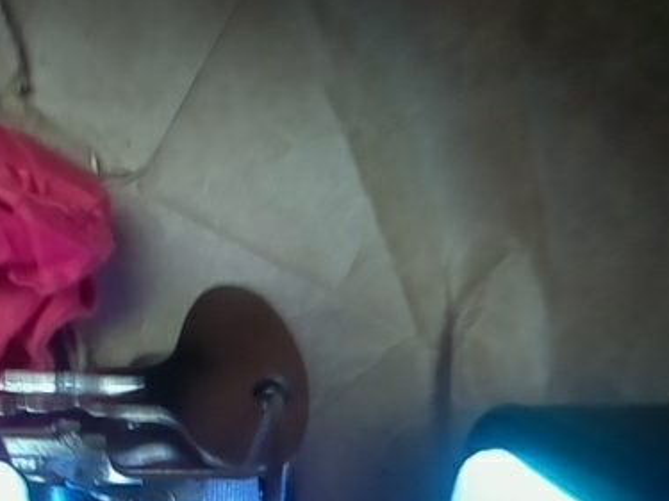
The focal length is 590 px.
the surface at 325,361 distance to camera: 10.7 cm
spatial distance the surface at 525,327 to the surface at 454,387: 1.6 cm
the surface at 502,106 z-depth: 10.9 cm
